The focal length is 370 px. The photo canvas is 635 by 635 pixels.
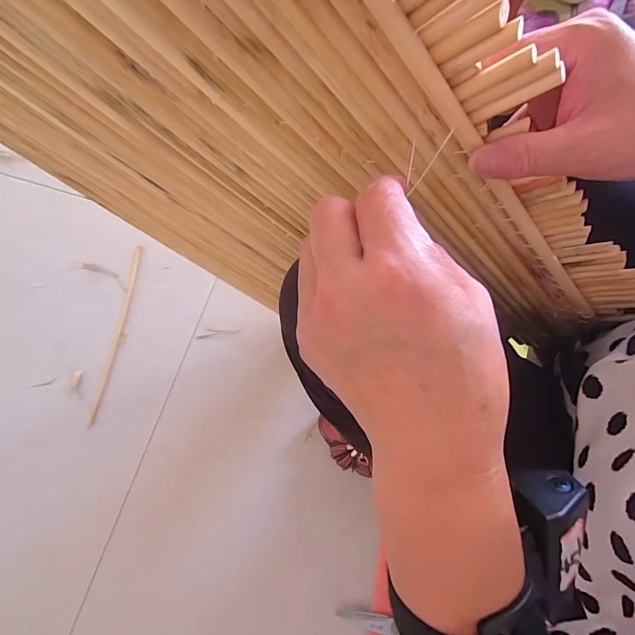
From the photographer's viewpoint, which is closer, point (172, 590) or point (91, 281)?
point (172, 590)

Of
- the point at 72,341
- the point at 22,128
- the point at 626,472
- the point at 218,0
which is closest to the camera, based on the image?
the point at 218,0

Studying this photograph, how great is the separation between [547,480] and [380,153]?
201mm

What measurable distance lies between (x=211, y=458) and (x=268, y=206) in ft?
1.601

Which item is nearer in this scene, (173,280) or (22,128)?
(22,128)

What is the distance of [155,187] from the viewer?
1.230ft

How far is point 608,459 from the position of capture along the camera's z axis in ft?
0.720

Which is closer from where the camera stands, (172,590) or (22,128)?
(22,128)

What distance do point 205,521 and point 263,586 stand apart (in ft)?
0.450

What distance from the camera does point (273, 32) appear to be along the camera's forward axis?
0.591ft

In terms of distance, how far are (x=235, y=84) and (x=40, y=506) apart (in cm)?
71.4

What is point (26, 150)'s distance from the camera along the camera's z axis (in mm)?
406

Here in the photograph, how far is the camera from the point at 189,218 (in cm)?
41.1

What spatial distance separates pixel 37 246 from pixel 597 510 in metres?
0.925

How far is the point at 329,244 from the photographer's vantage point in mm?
150

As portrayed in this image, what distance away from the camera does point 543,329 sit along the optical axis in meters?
0.362

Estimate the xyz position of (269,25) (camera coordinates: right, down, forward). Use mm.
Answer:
(-21, -133, 177)

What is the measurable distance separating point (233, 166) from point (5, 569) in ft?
2.368

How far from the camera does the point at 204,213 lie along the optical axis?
38.8 cm

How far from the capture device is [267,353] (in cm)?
70.6

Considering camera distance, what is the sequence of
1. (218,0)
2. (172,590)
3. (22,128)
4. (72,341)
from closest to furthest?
(218,0) < (22,128) < (172,590) < (72,341)

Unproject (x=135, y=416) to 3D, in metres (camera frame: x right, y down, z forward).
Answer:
(-0.309, 0.171, 0.655)

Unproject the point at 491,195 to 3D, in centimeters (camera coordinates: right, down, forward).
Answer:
(10.6, -7.4, 22.4)
